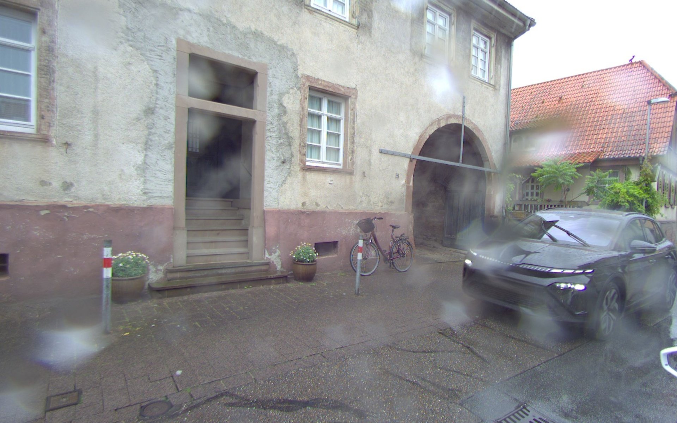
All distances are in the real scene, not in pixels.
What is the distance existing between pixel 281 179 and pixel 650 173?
60.0 ft

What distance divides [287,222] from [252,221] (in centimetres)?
67

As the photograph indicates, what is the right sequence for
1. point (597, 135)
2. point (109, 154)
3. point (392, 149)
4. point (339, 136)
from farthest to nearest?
point (597, 135), point (392, 149), point (339, 136), point (109, 154)

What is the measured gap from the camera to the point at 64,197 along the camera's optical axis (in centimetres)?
453

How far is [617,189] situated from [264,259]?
15587 millimetres

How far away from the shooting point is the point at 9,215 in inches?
164

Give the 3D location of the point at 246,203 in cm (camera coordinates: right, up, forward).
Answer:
(-179, 19, 658)

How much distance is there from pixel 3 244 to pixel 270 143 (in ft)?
12.5

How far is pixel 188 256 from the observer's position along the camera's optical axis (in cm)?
568

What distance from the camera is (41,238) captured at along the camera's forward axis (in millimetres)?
4358

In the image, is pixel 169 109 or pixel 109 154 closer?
pixel 109 154

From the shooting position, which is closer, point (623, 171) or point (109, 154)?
point (109, 154)

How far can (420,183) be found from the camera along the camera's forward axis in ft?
43.0

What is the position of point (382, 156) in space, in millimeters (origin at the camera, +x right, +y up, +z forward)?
(944, 1256, 7932)

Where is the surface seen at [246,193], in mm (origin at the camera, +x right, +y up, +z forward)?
(-1825, 380, 6700)

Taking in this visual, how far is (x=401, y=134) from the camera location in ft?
27.0

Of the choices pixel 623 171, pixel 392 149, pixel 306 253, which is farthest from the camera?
pixel 623 171

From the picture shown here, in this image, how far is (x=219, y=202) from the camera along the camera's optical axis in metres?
7.42

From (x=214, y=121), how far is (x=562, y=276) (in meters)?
6.87

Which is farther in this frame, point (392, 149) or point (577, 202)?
point (577, 202)

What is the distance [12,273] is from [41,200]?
0.90 meters

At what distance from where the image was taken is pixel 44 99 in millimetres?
4369

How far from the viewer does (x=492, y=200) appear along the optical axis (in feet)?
35.8
